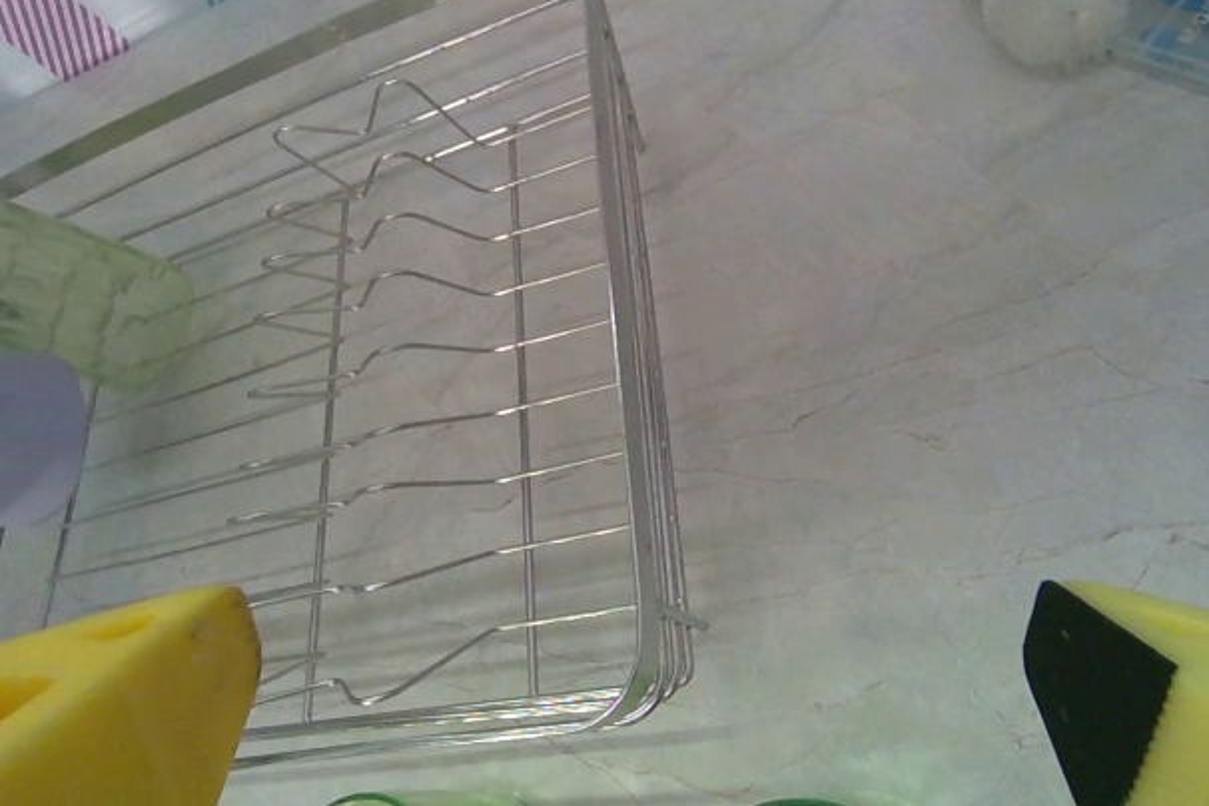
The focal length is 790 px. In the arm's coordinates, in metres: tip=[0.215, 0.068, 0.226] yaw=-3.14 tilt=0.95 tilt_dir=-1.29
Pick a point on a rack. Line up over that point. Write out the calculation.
Rack: at (388, 541)
Going straight down, the gripper lands at: (865, 674)
Gap right in the picture ~ -0.216 m
Gap up in the picture ~ 0.062 m
Picture right, in the arm's axes = (cos(yaw), sin(yaw)) = (cos(-3.14), sin(-3.14)) = (-1.000, -0.002)
Picture up, in the arm's axes = (-sin(yaw), cos(yaw)) = (0.002, -1.000)
Move = gap right * picture right + gap up * picture up = -0.216 * (-1.000, -0.002) + 0.062 * (0.002, -1.000) = (0.216, -0.062) m
Target = tip + move = (0.215, 0.068) + (0.216, -0.062) = (0.431, 0.006) m
Length of the move = sqrt(0.216**2 + (-0.062)**2) = 0.225 m
Lined up to begin with (within 0.02 m)? 0.225 >= 0.02, so no
